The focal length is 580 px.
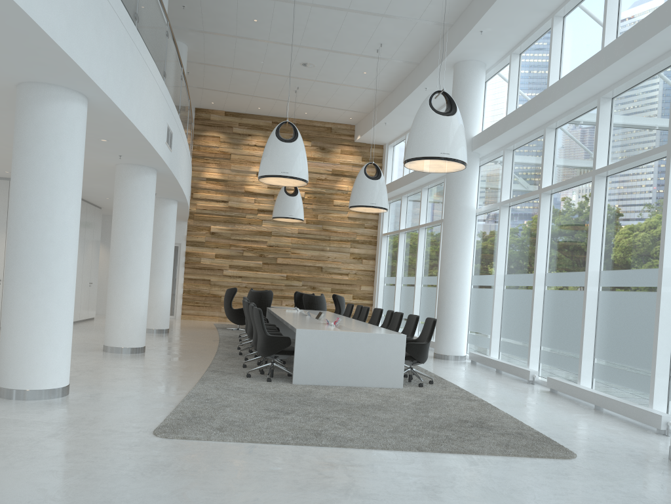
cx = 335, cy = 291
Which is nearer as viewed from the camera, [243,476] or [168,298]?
[243,476]

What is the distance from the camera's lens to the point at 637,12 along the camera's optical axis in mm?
7644

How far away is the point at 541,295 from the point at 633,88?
11.4 ft

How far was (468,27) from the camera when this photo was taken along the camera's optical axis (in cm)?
1072

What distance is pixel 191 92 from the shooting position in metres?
16.9

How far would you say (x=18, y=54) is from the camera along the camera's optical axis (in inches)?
195

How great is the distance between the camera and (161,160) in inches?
356

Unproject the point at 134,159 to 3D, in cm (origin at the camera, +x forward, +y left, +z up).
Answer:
(913, 317, 208)

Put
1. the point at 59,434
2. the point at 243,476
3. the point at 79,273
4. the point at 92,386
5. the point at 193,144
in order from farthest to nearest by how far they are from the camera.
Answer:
the point at 193,144
the point at 79,273
the point at 92,386
the point at 59,434
the point at 243,476

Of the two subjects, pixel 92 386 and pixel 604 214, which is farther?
pixel 604 214

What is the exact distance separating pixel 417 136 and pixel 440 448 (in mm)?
4493

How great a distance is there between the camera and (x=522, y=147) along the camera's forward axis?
35.7 feet

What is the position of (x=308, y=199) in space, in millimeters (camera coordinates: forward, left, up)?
(18911, 885, 3027)

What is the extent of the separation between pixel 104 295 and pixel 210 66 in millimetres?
7822

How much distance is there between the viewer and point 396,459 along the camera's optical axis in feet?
14.9

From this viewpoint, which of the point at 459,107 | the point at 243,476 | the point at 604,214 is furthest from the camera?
the point at 459,107

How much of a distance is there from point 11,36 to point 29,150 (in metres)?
1.33

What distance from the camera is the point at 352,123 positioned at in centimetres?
1885

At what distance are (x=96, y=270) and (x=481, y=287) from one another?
34.0ft

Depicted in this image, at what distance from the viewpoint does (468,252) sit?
11947mm

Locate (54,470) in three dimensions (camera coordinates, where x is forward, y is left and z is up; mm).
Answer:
(3746, 1810, -1149)

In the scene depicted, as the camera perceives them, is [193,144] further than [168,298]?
Yes

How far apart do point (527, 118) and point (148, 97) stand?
5.93 metres
